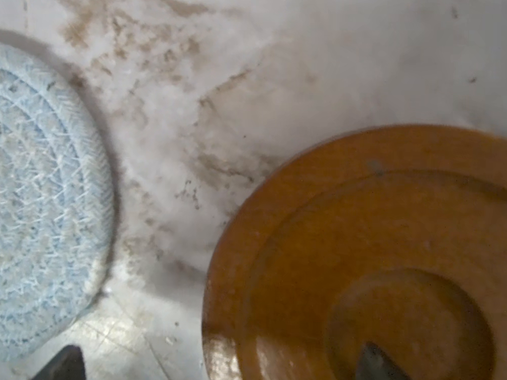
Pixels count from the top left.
Q: What's the vertical misalignment between the gripper heading and the brown disc, seen in the wrist cam (mm)?
A: 35 millimetres up
Q: Would a move to the left bring the gripper in line with the brown disc?
A: No
